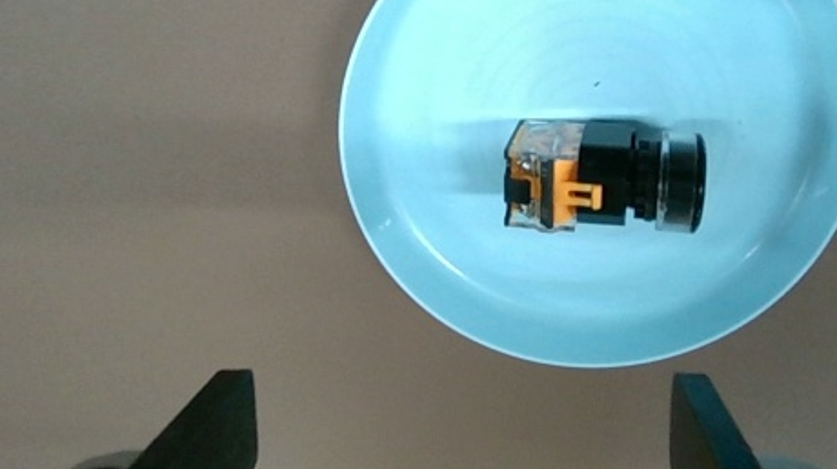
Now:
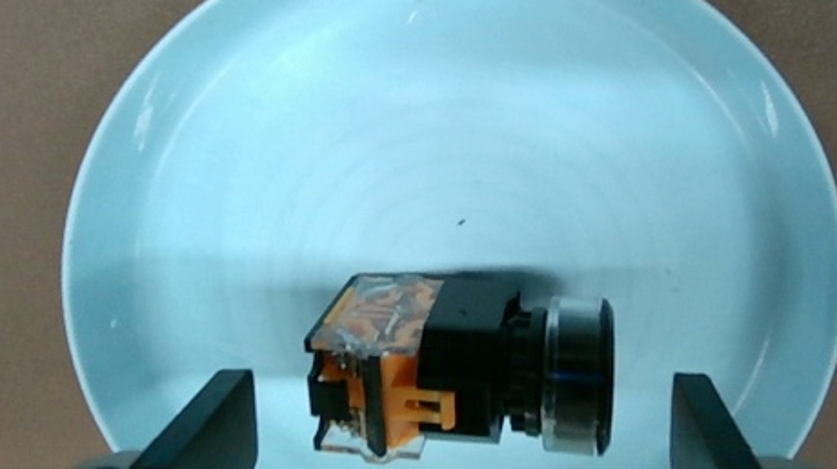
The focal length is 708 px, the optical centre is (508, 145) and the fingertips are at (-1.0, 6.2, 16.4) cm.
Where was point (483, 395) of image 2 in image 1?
[620, 187]
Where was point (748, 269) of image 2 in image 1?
[797, 123]
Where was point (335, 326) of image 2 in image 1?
[520, 145]
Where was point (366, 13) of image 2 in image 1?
out of view
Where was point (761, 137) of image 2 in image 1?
[811, 27]
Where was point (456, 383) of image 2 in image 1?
[603, 180]
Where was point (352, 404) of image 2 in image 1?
[532, 194]
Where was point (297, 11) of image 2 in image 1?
out of view
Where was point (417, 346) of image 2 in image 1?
[577, 156]
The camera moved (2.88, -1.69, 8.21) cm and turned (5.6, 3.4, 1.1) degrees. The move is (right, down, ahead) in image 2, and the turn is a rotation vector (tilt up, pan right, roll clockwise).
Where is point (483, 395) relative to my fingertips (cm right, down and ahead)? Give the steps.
Same point in image 1: (620, 187)
Lens distortion: small
With the camera's turn undone = (620, 187) rotated by (-5.6, -3.4, -1.1) degrees = (580, 255)
Parallax in y = 255 - 395 = -140 px
Pixels from centre = 255 - 145 = 110 px
Depth = (focal length * move down - pixels from centre * move ahead) / parallax = (708 * (-1.69) - 110 * 8.21) / (-140) = (-1196.52 - 903.1) / (-140) = -2099.62 / (-140) = 15.0 cm
Right of the camera = (x - centre x) * depth / focal length = (483 - 508) * 15.0 / 708 = -0.5 cm
Down from the camera = (y - centre y) * depth / focal length = (395 - 145) * 15.0 / 708 = 5.3 cm
From the fingertips = (right, down, depth) - fingertips = (-0.5, 5.3, 15.0) - (-1.0, 6.2, 16.4) = (0.5, -0.9, -1.4) cm
Between the fingers? maybe
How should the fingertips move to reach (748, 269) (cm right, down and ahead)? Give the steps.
Same point in image 1: (797, 123)
Lens distortion: small
With the camera's turn undone = (797, 123) rotated by (-5.6, -3.4, -1.1) degrees = (750, 187)
Parallax in y = 187 - 269 = -82 px
Pixels from centre = 187 - 145 = 42 px
Depth = (focal length * move down - pixels from centre * move ahead) / parallax = (708 * (-1.69) - 42 * 8.21) / (-82) = (-1196.52 - 344.82) / (-82) = -1541.34 / (-82) = 18.8 cm
Right of the camera = (x - centre x) * depth / focal length = (748 - 508) * 18.8 / 708 = 6.4 cm
Down from the camera = (y - centre y) * depth / focal length = (269 - 145) * 18.8 / 708 = 3.3 cm
From the fingertips = (right, down, depth) - fingertips = (6.4, 3.3, 18.8) - (-1.0, 6.2, 16.4) = (7.4, -2.9, 2.4) cm
Between the fingers? no
